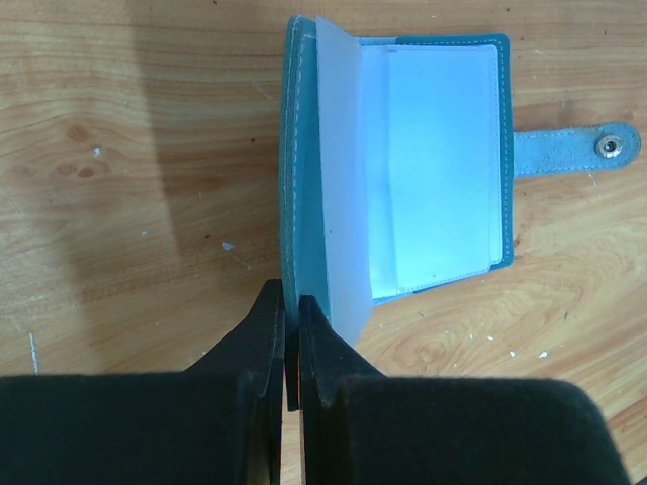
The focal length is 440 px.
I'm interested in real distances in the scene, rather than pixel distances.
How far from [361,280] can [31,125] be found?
11.5 centimetres

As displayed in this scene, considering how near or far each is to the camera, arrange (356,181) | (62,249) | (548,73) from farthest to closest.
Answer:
(548,73) > (356,181) > (62,249)

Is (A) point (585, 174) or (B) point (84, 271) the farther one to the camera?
(A) point (585, 174)

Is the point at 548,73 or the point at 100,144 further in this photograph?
the point at 548,73

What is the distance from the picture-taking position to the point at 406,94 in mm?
166

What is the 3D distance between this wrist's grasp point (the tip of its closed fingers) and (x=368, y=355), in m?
0.059

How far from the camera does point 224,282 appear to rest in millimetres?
154

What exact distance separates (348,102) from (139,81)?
65 millimetres

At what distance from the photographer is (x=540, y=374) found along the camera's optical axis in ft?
0.825

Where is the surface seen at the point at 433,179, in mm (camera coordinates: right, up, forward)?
(44, 25, 178)

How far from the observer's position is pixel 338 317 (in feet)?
0.447

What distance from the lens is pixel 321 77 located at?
0.399 ft

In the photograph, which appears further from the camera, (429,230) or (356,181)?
(429,230)

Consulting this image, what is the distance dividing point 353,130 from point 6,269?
115 millimetres

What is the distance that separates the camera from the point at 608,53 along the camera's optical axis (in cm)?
23.5

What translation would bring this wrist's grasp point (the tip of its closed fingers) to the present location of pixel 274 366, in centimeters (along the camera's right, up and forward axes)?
(0.0, -0.4, -6.3)

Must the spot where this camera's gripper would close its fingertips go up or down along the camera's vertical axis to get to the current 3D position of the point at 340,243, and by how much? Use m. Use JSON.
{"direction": "up", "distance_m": 0.020}

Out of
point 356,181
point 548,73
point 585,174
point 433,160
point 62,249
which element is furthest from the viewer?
point 585,174

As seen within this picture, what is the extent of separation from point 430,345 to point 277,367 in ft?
0.449

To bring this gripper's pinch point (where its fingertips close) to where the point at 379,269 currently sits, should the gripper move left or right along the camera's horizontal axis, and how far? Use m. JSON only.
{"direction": "right", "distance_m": 0.031}

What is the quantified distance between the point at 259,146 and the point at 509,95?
0.110m

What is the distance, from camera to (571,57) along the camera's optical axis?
22.2cm

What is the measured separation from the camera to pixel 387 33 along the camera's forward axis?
170 millimetres

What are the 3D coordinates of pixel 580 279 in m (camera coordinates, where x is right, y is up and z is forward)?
(0.146, -0.021, 0.255)

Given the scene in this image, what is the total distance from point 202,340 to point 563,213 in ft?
0.646

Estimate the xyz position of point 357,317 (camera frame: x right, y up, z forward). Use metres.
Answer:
(0.012, -0.026, 0.154)

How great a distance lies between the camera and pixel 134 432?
3.1cm
